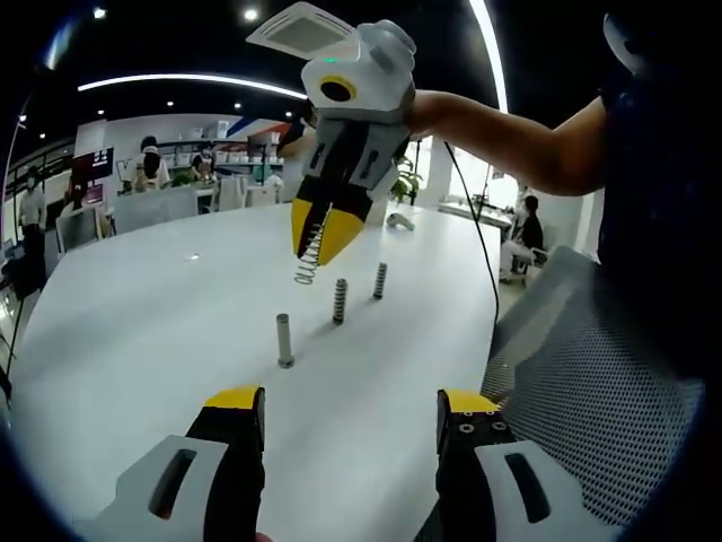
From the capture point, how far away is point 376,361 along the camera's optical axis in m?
0.244

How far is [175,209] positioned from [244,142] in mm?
4510

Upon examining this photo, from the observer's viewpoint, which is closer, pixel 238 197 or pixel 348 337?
pixel 348 337

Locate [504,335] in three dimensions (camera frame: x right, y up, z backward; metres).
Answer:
(0.222, -0.083, -0.301)

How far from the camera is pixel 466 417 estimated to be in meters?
0.077

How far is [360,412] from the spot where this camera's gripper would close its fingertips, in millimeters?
87

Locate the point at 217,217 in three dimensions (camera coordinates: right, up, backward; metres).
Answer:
(-0.603, 0.272, -0.882)

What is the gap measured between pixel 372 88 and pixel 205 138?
18.362 feet

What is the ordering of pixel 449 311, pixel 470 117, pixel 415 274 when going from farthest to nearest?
pixel 415 274 > pixel 449 311 > pixel 470 117

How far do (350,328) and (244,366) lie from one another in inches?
5.42

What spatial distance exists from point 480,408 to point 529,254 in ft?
9.738

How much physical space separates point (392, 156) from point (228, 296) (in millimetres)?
299

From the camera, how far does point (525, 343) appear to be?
0.240 metres

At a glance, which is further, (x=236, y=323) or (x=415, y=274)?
(x=415, y=274)

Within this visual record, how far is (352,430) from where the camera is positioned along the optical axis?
0.539 ft

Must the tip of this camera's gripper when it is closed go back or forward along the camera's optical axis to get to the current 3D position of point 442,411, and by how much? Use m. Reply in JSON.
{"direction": "back", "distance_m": 0.027}

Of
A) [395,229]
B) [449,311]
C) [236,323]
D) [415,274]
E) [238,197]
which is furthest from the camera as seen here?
[238,197]

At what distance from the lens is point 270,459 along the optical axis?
0.424ft

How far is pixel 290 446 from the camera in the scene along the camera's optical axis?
0.469ft

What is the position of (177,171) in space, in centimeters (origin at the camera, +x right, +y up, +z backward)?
(-372.4, 227.1, -354.5)

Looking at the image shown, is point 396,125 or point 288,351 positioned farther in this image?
point 288,351

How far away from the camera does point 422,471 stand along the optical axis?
13.1 cm

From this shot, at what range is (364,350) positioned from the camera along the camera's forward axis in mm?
259

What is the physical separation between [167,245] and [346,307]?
1.839 feet

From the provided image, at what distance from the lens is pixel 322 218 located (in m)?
0.194

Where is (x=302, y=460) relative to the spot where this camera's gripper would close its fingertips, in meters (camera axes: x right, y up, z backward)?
(-0.042, -0.072, -0.018)

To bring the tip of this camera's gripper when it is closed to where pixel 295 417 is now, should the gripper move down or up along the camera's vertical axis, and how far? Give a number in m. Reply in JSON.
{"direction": "down", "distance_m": 0.054}
